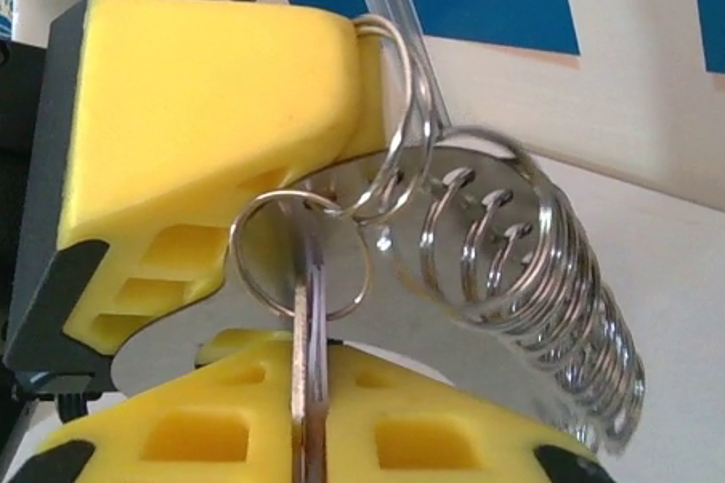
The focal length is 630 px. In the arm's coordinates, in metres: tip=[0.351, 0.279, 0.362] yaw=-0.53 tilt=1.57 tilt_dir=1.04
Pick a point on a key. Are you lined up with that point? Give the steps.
Key: at (307, 350)
Going straight down, the gripper lands at: (313, 374)
Error right in the picture ≈ 0.005 m
Error up in the picture ≈ -0.012 m (as if seen from straight overhead; perspective puts the point's pixel above the landing spot)
Picture right, in the arm's axes = (cos(yaw), sin(yaw)) = (cos(-0.53), sin(-0.53)) = (0.863, -0.506)
Picture up, in the arm's axes = (-sin(yaw), cos(yaw)) = (0.506, 0.863)
Move = error right × picture right + error up × picture up = 0.005 × (0.863, -0.506) + (-0.012) × (0.506, 0.863) = (-0.002, -0.013) m
Goal = tip + move = (0.351, 0.279) + (-0.002, -0.013) = (0.349, 0.266) m
Length of the move = √((-0.002)² + (-0.013)²) = 0.013 m
Lined up (within 0.02 m)? 0.013 < 0.02, so yes
